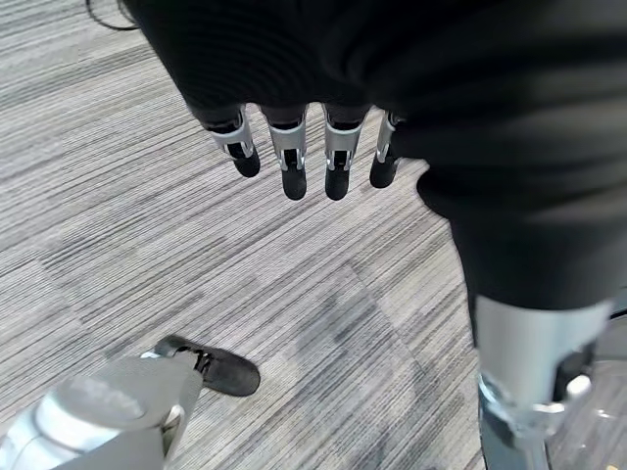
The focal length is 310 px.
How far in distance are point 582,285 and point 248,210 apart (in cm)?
57.3

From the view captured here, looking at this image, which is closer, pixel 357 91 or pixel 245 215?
pixel 357 91

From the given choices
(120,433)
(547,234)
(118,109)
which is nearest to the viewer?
(547,234)

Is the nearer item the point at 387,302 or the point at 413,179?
the point at 387,302

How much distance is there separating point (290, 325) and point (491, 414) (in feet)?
1.641

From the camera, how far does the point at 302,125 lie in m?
0.139

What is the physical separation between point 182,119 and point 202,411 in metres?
0.519

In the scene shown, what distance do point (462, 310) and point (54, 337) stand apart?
0.768m

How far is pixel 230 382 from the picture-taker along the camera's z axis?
51.4cm

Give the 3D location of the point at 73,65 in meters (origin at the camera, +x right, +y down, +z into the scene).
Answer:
(-0.422, -0.322, 0.529)

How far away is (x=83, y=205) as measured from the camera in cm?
50.6

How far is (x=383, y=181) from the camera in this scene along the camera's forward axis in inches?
6.13

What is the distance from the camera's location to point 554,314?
0.067 m

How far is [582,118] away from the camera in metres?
0.042

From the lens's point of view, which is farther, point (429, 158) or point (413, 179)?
point (413, 179)

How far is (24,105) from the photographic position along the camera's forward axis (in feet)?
1.642

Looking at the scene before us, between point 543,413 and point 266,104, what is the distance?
0.384 ft

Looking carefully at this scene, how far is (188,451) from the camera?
19.58 inches

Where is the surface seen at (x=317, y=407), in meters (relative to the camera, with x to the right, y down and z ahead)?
(-0.004, 0.287, 0.571)

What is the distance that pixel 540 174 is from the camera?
49mm

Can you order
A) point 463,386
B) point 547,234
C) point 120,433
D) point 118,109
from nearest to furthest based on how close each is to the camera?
point 547,234, point 120,433, point 118,109, point 463,386

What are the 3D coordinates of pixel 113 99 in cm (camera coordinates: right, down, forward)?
(-36.3, -26.9, 54.4)

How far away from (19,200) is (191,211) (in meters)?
0.246
